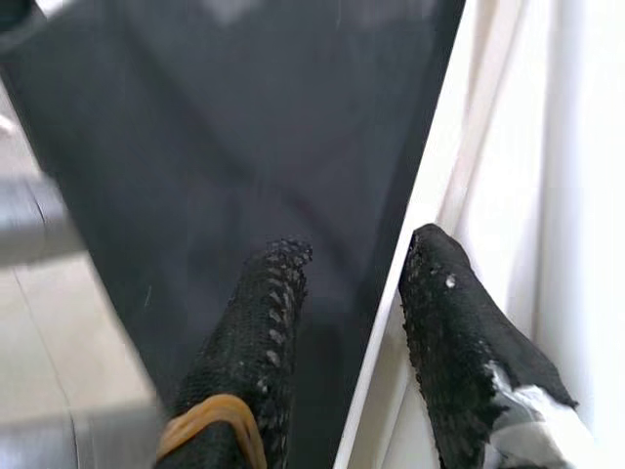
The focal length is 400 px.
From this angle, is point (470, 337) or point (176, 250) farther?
point (176, 250)

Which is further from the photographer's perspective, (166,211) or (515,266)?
(166,211)

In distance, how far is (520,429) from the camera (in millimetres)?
54

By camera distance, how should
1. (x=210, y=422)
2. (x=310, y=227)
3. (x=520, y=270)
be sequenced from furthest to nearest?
(x=310, y=227) → (x=520, y=270) → (x=210, y=422)

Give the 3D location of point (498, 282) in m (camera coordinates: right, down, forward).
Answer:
(0.044, 0.013, 0.092)

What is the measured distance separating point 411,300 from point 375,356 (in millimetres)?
24

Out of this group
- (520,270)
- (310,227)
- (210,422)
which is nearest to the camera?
(210,422)

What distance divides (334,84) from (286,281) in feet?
0.345

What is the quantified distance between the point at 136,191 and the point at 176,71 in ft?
0.194

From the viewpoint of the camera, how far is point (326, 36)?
0.161 metres

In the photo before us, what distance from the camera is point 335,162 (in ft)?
0.490

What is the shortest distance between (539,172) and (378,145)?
5.8cm

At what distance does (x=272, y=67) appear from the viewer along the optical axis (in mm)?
168

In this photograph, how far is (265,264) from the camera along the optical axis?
0.081 m

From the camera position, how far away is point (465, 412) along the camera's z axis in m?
0.061

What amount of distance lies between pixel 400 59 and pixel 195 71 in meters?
0.094

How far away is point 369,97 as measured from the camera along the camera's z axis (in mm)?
150

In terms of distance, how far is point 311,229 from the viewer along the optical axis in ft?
0.480

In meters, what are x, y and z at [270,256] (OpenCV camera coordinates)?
(-0.009, 0.006, 0.084)

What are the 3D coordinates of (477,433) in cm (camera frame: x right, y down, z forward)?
(2.5, 3.1, 5.8)

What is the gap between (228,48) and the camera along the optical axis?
0.579ft

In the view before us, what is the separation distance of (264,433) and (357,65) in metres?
0.138

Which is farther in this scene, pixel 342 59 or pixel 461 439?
pixel 342 59
